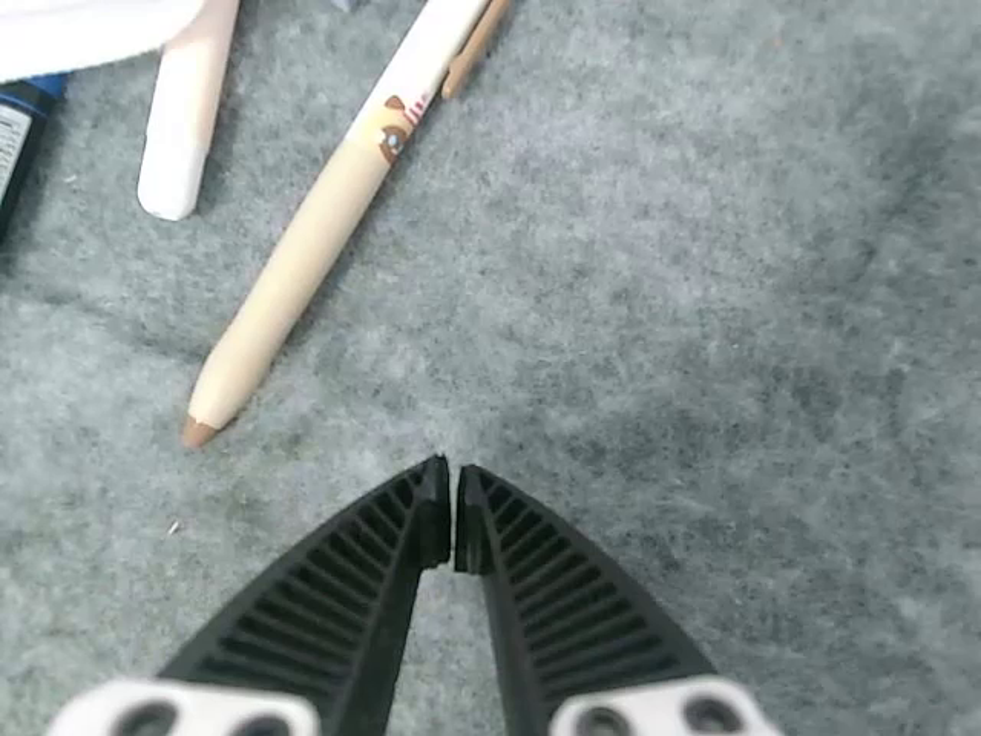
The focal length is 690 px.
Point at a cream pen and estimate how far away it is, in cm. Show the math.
Location: (330, 215)
Edges: (303, 199), (354, 230)
Size in pixels = sqrt((354 - 303)^2 + (230 - 199)^2) = 60 px
True size: about 1.2 cm
Depth = focal length * true size / size in pixels = 690 * 1.2 / 60 = 13.8 cm
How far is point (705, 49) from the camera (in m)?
0.15
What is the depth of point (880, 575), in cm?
13.6
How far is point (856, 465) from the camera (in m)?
0.14
